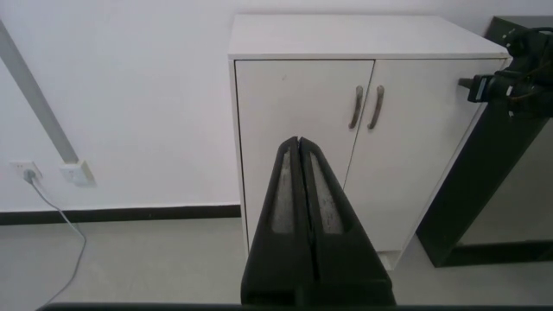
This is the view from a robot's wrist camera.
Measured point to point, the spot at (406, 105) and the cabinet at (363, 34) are 14.5 centimetres apart.
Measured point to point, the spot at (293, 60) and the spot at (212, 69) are 32.2 centimetres apart.
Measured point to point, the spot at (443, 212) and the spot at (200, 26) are 82.1 centimetres apart.
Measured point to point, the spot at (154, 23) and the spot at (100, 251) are 73.5 centimetres apart.
